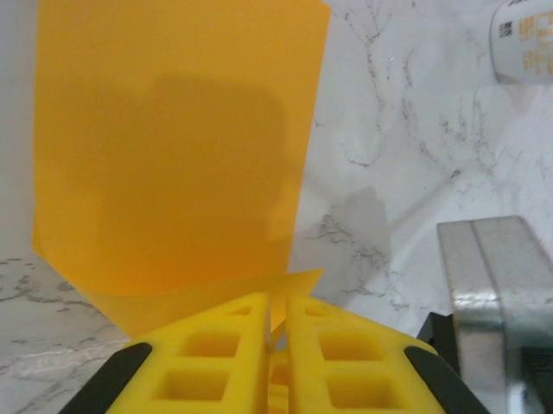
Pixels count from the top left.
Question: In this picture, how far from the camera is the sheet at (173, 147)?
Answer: It's 0.11 m away.

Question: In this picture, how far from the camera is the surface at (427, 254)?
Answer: It's 0.25 m away.

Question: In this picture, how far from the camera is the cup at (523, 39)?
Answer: It's 0.24 m away.

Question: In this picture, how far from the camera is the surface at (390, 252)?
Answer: It's 0.21 m away.

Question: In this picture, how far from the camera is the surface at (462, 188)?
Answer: It's 0.27 m away.

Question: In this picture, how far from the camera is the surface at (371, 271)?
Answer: It's 0.20 m away.

